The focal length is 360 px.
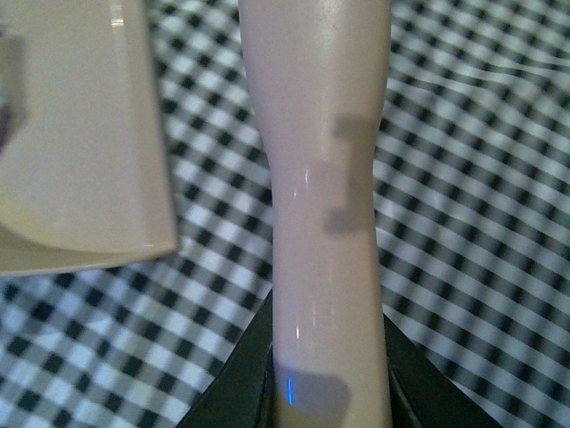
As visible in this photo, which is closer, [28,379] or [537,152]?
[28,379]

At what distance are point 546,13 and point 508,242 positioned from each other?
180 mm

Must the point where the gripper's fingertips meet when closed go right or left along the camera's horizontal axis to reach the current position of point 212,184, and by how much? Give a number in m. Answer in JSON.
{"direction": "left", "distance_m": 0.053}

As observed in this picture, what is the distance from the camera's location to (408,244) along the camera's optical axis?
0.724 feet

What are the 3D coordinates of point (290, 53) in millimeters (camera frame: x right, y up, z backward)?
(1, 39, -83)

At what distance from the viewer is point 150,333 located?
200mm

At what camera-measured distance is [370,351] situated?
0.070m

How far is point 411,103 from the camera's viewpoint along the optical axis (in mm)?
239

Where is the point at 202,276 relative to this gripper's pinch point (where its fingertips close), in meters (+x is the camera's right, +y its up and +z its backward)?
(-0.057, -0.012, -0.111)

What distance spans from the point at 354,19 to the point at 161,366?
0.193 m

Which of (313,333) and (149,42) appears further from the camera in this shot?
(149,42)

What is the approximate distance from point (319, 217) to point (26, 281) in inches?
7.98

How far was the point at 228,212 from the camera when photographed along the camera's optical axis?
221mm

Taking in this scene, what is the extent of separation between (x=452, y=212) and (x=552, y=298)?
0.262ft

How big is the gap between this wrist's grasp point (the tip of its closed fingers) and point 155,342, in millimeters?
137

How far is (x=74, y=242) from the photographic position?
206 millimetres

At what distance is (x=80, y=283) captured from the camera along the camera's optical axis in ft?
0.668

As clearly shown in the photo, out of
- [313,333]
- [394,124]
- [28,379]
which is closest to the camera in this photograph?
[313,333]

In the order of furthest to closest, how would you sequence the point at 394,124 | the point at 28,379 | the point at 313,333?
the point at 394,124 → the point at 28,379 → the point at 313,333

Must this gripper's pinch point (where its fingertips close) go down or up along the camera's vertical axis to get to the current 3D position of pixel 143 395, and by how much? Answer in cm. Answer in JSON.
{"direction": "down", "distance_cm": 7.5}

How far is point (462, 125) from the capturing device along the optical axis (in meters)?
0.238

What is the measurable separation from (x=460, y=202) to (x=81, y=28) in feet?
0.900

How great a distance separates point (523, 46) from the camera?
254 mm

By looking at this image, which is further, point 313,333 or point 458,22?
point 458,22

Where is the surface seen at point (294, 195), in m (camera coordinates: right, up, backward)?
(0.002, 0.005, -0.078)

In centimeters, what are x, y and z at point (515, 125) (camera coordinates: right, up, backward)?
(15.7, 6.4, -24.0)

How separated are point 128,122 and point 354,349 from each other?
0.691 feet
